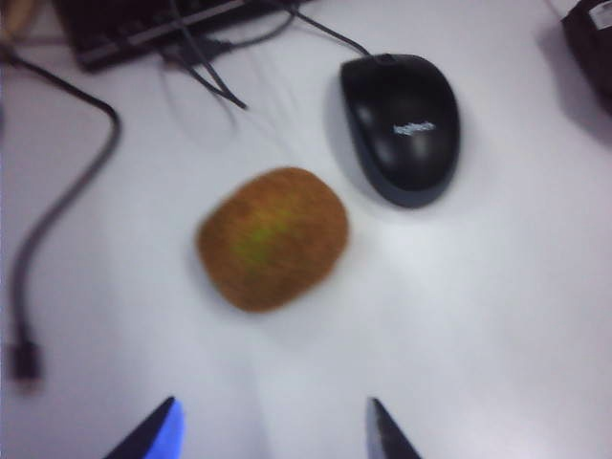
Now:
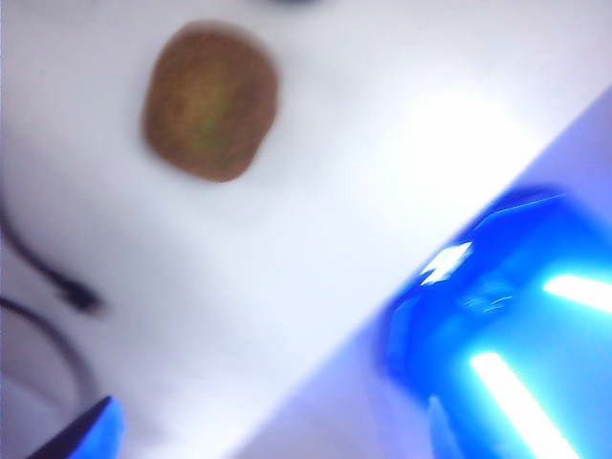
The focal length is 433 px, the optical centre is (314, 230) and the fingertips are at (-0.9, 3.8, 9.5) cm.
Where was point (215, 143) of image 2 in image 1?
[255, 256]
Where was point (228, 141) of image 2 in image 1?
[269, 260]
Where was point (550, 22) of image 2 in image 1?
out of view
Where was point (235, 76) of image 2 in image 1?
[306, 210]
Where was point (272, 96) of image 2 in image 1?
[334, 251]
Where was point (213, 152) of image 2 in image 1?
[248, 262]
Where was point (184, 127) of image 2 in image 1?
[236, 230]
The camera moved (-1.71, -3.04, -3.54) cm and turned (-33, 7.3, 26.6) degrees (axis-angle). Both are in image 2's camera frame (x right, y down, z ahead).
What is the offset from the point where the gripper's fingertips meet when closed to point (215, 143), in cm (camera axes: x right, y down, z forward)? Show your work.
Match in image 1: (255, 256)
Lens distortion: small
With the camera's turn undone = (255, 256) rotated by (33, -7.3, -26.6) degrees = (144, 36)
Parallax in y = 36 - 143 = -107 px
Pixels from centre = 36 - 230 = -194 px
Depth = (focal length * move down - pixels from centre * move ahead) / parallax = (433 * (-3.04) - (-194) * (-3.54)) / (-107) = (-1316.32 - 686.76) / (-107) = -2003.08 / (-107) = 18.7 cm
Right of the camera = (x - centre x) * depth / focal length = (215 - 314) * 18.7 / 433 = -4.3 cm
Down from the camera = (y - centre y) * depth / focal length = (143 - 230) * 18.7 / 433 = -3.8 cm
Offset = (right, down, depth) - fingertips = (-4.3, -3.8, 18.7) - (-0.9, 3.8, 9.5) = (-3.4, -7.6, 9.2) cm
Between the fingers? no
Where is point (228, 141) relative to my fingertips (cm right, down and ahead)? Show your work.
Match in image 1: (269, 260)
Lens distortion: small
With the camera's turn undone = (269, 260) rotated by (33, -7.3, -26.6) degrees = (161, 33)
Parallax in y = 33 - 141 = -108 px
Pixels from centre = 33 - 230 = -197 px
Depth = (focal length * move down - pixels from centre * move ahead) / parallax = (433 * (-3.04) - (-197) * (-3.54)) / (-108) = (-1316.32 - 697.38) / (-108) = -2013.7 / (-108) = 18.6 cm
Right of the camera = (x - centre x) * depth / focal length = (228 - 314) * 18.6 / 433 = -3.7 cm
Down from the camera = (y - centre y) * depth / focal length = (141 - 230) * 18.6 / 433 = -3.8 cm
Offset = (right, down, depth) - fingertips = (-3.7, -3.8, 18.6) - (-0.9, 3.8, 9.5) = (-2.8, -7.6, 9.1) cm
Between the fingers? no
